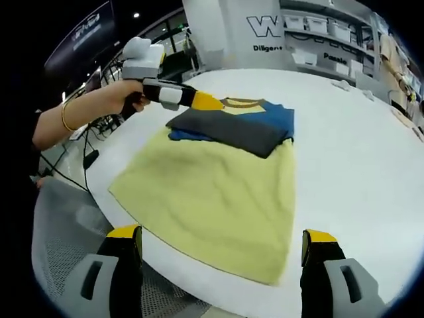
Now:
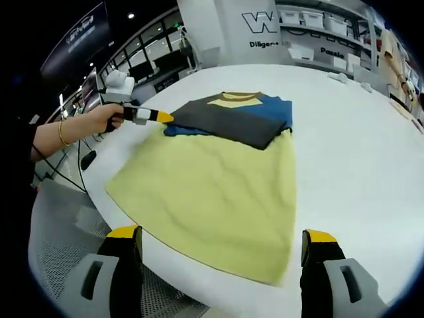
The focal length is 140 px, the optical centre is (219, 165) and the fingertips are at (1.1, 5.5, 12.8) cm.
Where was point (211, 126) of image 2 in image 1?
[215, 133]
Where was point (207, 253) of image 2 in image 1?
[208, 253]
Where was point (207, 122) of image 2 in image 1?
[211, 128]
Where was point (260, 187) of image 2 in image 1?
[260, 193]
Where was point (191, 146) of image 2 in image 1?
[195, 150]
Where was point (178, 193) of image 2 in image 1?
[182, 196]
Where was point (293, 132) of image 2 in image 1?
[294, 141]
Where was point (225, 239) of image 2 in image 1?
[227, 240]
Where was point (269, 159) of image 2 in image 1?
[270, 167]
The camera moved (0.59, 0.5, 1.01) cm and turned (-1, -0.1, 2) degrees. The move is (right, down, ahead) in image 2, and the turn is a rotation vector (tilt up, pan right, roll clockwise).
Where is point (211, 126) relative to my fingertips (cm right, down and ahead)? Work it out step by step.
Same point in image 1: (215, 133)
Lens distortion: small
Corrected for the turn = (215, 133) rotated by (1, 0.1, -2) degrees = (214, 131)
Shift in y = 131 - 126 = 5 px, too small to triangulate
Estimated depth: about 29.1 cm
Right of the camera: about -1.7 cm
Down from the camera: about -8.4 cm
From the fingertips = (right, down, depth) - fingertips = (-1.7, -8.4, 29.1) - (1.1, 5.5, 12.8) = (-2.8, -13.9, 16.3) cm
Would closing now pinch that exact spot? no
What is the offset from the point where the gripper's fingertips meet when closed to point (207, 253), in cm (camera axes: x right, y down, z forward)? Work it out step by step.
Same point in image 1: (208, 253)
Lens distortion: too large to triangulate
Estimated depth: about 13.7 cm
Right of the camera: about -1.5 cm
Down from the camera: about 10.0 cm
From the fingertips = (right, down, depth) - fingertips = (-1.5, 10.0, 13.7) - (1.1, 5.5, 12.8) = (-2.6, 4.5, 0.9) cm
Would closing now pinch that exact spot? no
